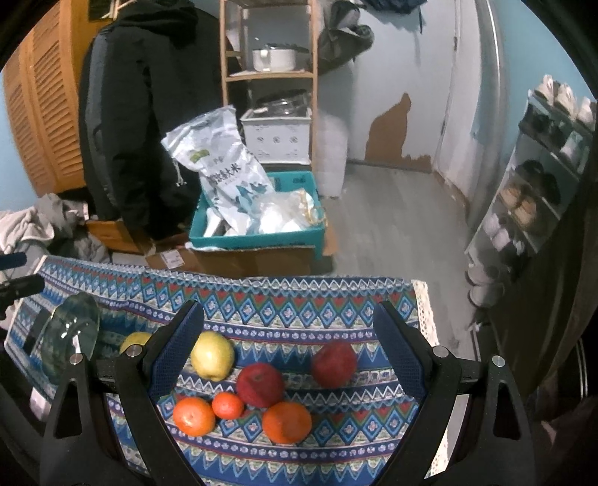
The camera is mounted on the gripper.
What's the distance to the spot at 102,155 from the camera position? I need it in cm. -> 49.1 cm
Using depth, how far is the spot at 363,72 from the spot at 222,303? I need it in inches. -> 57.9 in
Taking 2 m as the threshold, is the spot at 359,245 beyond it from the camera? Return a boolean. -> False
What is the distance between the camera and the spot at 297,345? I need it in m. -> 0.361 m
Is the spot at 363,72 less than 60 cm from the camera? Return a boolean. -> False
